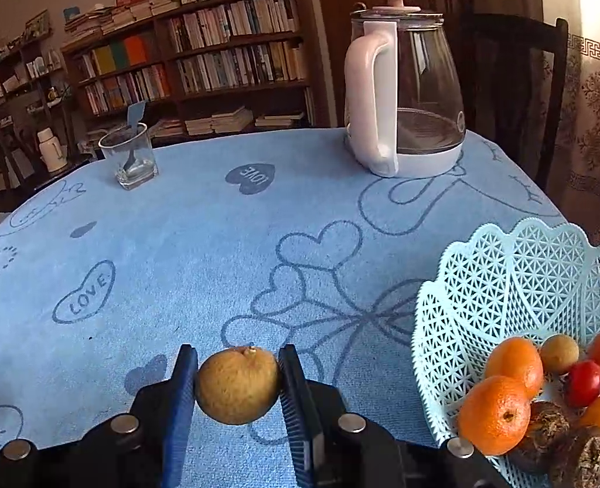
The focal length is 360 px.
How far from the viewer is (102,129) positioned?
6.988ft

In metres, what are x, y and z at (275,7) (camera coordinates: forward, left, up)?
(1.537, 0.070, 1.193)

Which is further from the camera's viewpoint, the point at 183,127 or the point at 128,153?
the point at 183,127

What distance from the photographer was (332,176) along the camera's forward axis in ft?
1.362

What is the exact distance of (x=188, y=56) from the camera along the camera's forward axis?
70.39 inches

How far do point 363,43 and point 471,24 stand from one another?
111.4 cm

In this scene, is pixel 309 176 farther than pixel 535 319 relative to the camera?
Yes

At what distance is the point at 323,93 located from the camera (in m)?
1.857

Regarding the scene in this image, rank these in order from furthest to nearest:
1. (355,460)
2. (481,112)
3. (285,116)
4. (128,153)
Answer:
(285,116) → (481,112) → (128,153) → (355,460)

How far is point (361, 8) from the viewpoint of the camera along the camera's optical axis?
1584 mm

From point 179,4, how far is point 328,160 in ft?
5.782

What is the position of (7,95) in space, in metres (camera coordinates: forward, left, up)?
(2.186, 2.472, 1.386)

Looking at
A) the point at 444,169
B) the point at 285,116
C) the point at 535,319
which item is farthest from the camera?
the point at 285,116

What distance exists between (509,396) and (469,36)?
139.3 cm

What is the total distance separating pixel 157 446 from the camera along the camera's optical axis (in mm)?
67

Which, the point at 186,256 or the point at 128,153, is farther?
the point at 128,153

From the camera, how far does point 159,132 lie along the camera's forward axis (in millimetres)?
2074

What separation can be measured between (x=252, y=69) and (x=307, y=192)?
65.51 inches

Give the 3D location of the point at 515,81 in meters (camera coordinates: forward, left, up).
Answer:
(0.948, -0.738, 0.534)

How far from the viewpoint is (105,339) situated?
0.249m

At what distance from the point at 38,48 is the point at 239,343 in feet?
10.168

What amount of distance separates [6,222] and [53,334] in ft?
1.045

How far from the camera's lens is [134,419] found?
7.0cm
